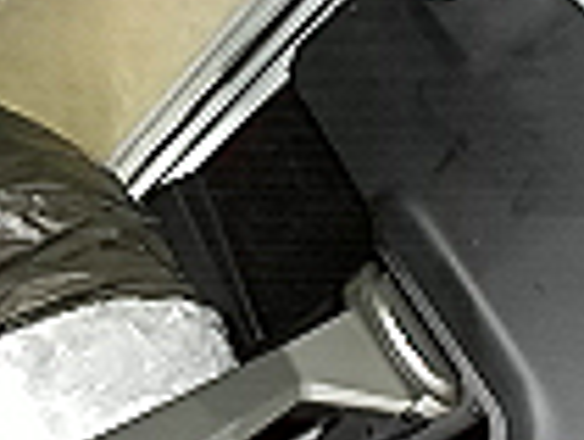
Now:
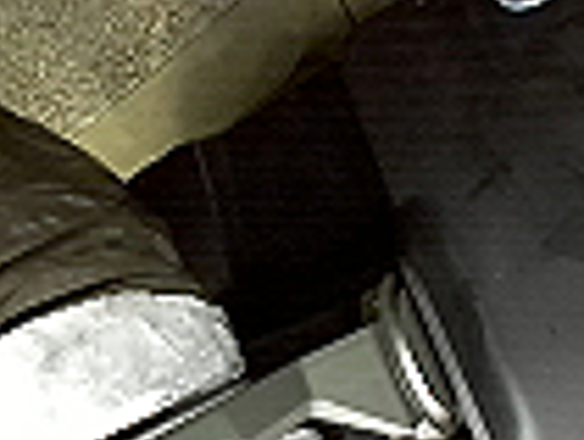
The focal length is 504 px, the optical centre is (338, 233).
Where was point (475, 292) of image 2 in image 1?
[456, 262]
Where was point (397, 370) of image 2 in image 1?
[387, 345]
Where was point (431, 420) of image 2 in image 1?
[430, 392]
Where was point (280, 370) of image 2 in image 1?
[267, 353]
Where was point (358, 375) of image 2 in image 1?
[348, 355]
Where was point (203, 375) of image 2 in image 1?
[196, 380]
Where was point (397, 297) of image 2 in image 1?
[380, 281]
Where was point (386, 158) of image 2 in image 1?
[351, 157]
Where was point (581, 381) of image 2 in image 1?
[576, 331]
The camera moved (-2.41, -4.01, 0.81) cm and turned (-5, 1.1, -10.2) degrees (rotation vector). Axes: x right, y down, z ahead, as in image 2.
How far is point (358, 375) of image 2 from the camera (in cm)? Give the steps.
Same point in image 1: (348, 355)
Lens distortion: small
Without the rotation = (348, 355) rotated by (5, -1.1, 10.2) degrees = (321, 309)
Shift in y = 309 - 375 = -66 px
Pixels from centre = 309 - 233 = 76 px
Depth = (focal length * move down - pixels from centre * move ahead) / shift = (504 * (-4.01) - 76 * 0.81) / (-66) = (-2021.04 - 61.56) / (-66) = -2082.6 / (-66) = 31.6 cm
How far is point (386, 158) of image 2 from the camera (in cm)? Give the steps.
Same point in image 1: (351, 157)
Lens distortion: small
Without the rotation = (351, 157) rotated by (5, -1.1, 10.2) degrees = (359, 114)
Shift in y = 114 - 158 = -44 px
Pixels from centre = 114 - 233 = -119 px
Depth = (focal length * move down - pixels from centre * move ahead) / shift = (504 * (-4.01) - (-119) * 0.81) / (-44) = (-2021.04 - (-96.39)) / (-44) = -1924.65 / (-44) = 43.7 cm
